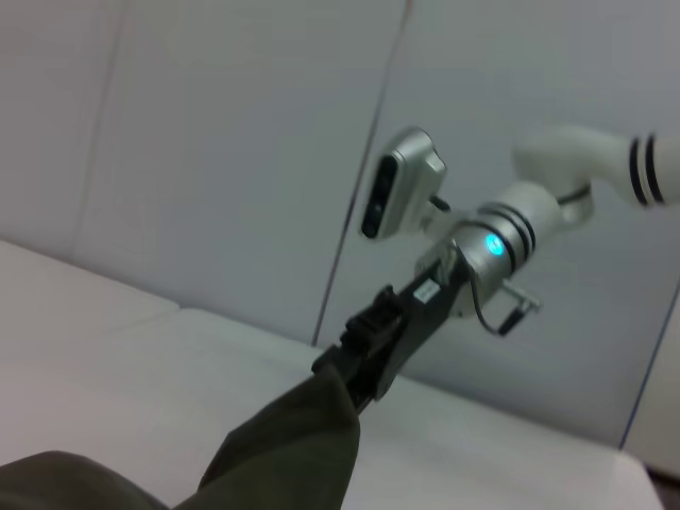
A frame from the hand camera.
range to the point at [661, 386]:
30 inches
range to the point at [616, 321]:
30 inches
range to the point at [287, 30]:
33 inches
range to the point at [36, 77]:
37 inches
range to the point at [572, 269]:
30 inches
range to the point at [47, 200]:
37 inches
